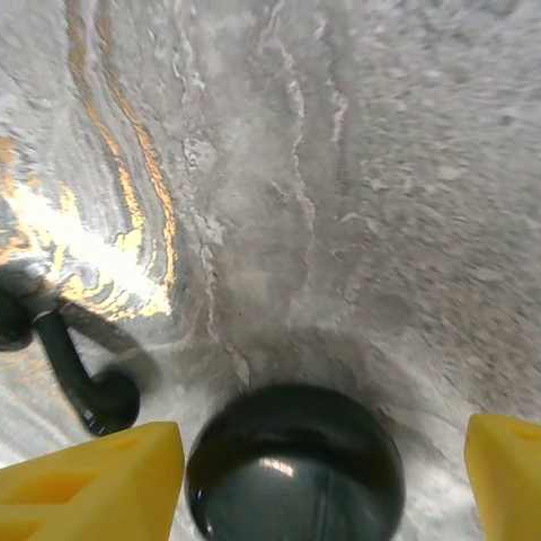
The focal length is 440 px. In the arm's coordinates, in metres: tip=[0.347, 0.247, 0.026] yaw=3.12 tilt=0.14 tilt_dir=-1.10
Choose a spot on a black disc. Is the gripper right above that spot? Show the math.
Black disc: at (295, 462)
Spot straight below the gripper: (323, 437)
Error right in the picture ~ -0.005 m
Error up in the picture ~ -0.001 m
Picture right, in the arm's axes = (cos(yaw), sin(yaw)) = (cos(3.12), sin(3.12)) = (-1.000, 0.022)
Picture up, in the arm's axes = (-sin(yaw), cos(yaw)) = (-0.022, -1.000)
Move = error right * picture right + error up * picture up = -0.005 * (-1.000, 0.022) + (-0.001) * (-0.022, -1.000) = (0.005, 0.001) m
New position = tip + move = (0.347, 0.247) + (0.005, 0.001) = (0.352, 0.248) m
Length of the move = sqrt(0.005**2 + 0.001**2) = 0.005 m
Lined up (within 0.02 m)? 0.005 < 0.02, so yes
